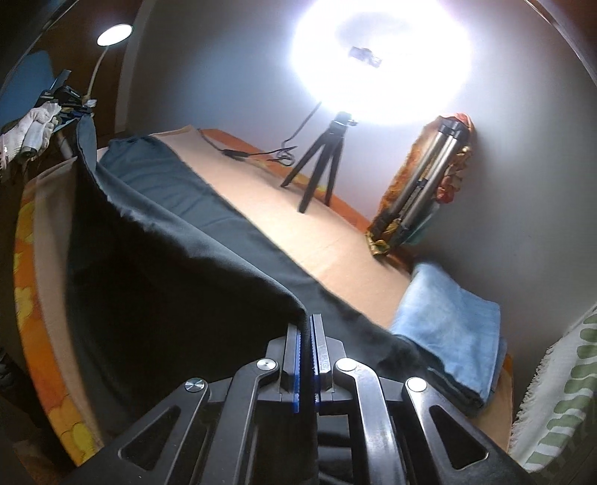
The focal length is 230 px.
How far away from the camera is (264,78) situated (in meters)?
0.515

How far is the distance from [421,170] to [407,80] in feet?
0.630

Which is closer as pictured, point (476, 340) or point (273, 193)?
point (476, 340)

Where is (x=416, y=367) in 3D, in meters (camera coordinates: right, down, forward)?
(0.142, 0.132, 0.231)

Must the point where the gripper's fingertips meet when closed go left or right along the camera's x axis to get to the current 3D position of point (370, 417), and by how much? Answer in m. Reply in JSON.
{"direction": "right", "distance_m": 0.018}

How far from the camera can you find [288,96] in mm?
498

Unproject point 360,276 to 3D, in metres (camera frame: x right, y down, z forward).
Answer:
(0.096, 0.028, 0.361)

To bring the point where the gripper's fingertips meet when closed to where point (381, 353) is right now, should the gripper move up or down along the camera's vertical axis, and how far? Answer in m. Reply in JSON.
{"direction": "down", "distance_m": 0.078}

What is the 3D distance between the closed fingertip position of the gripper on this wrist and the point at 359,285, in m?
0.233

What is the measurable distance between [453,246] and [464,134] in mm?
239

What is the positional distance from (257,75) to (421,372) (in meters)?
0.808

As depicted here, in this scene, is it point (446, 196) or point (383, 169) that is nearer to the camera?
point (446, 196)

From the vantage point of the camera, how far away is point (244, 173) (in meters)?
0.468

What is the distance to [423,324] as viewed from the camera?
289 millimetres

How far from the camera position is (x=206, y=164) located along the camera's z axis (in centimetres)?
44.4

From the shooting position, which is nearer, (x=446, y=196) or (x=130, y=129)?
(x=446, y=196)

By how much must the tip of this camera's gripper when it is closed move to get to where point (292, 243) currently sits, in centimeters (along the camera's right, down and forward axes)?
(-1.4, -6.1, 22.9)

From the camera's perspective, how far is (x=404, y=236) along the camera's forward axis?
40.0cm

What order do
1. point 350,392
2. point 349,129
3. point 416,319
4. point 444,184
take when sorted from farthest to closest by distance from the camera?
point 349,129
point 444,184
point 416,319
point 350,392

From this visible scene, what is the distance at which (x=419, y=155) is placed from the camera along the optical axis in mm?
365

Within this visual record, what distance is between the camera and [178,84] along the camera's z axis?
72.1cm

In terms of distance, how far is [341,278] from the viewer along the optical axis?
343 mm

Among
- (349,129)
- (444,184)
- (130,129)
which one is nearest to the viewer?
(444,184)

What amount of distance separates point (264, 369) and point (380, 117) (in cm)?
49.4

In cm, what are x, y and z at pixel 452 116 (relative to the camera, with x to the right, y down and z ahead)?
(27.3, -25.7, 28.7)

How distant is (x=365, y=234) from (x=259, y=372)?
430 millimetres

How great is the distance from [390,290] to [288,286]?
0.614 ft
